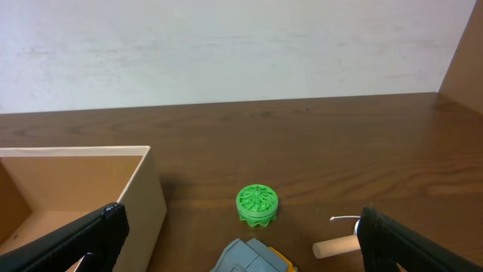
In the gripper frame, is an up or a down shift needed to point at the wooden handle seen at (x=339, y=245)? Down
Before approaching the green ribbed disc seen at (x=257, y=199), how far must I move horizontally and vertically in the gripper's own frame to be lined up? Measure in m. Right 0.021m and down 0.123m
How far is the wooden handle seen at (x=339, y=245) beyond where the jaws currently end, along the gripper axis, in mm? About 112mm
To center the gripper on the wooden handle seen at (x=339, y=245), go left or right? Right
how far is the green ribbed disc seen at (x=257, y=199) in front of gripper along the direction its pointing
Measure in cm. About 16.6cm
